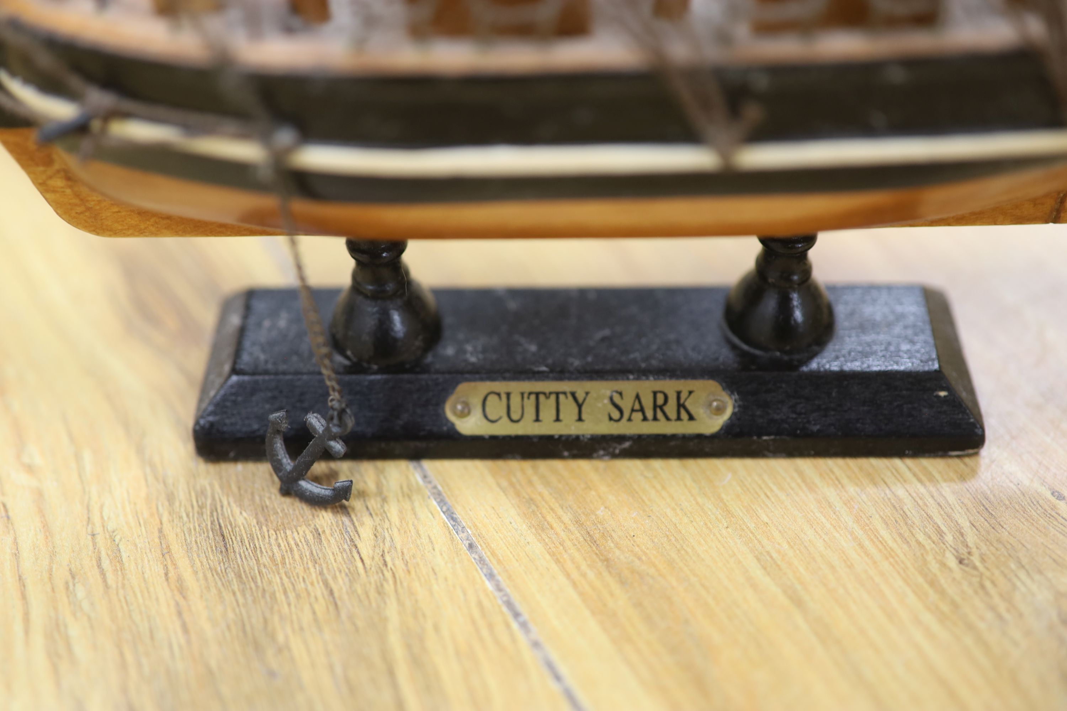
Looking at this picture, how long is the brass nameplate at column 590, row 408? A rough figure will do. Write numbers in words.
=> five centimetres
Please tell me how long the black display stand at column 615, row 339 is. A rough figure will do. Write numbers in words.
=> twelve centimetres
